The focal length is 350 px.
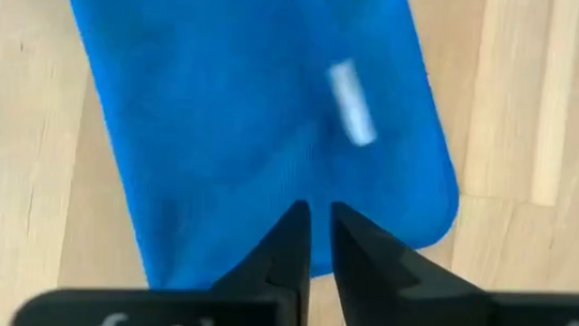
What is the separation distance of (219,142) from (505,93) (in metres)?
0.15

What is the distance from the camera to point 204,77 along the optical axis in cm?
16.9

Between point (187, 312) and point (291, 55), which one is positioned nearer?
point (187, 312)

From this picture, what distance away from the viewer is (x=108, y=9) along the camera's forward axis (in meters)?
0.17

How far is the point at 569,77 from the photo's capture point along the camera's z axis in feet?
0.60

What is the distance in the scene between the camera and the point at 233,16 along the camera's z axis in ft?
0.56

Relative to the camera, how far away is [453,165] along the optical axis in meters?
0.18

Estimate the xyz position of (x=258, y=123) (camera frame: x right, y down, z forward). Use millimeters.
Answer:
(-15, -19, 170)

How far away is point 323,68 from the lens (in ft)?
0.57

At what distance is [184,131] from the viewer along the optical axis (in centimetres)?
16.8

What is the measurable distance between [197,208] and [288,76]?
7.9cm

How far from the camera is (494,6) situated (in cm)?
18.1

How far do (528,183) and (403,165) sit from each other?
0.07 meters

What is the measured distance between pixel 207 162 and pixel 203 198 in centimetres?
1.8

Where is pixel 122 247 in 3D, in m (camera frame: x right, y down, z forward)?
(-0.084, 0.042, 0.171)

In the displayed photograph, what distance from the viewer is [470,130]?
0.18m

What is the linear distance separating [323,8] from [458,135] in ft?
0.31

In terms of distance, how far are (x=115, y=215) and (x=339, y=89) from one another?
0.421 ft

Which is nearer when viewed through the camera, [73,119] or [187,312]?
[187,312]

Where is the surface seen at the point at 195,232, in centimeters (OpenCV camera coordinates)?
(-4.6, 3.4, 16.8)

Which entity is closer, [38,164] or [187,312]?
[187,312]
